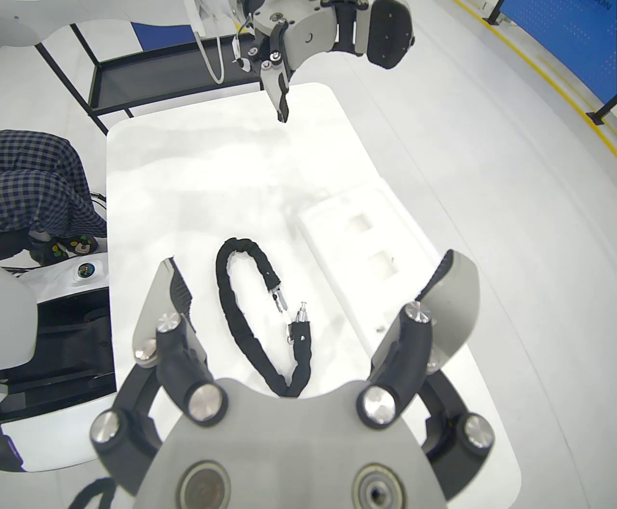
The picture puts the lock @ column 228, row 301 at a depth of forty-one centimetres.
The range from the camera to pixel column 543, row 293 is one hundred five centimetres.
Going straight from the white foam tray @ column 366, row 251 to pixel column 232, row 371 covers thirty-one centimetres.
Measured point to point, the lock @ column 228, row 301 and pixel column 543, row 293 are one hundred fifty centimetres apart.
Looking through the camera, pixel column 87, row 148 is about one hundred twenty-nine centimetres away.
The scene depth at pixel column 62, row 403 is fifty-seven centimetres.
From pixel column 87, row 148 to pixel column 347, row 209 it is one hundred sixty-seven centimetres.
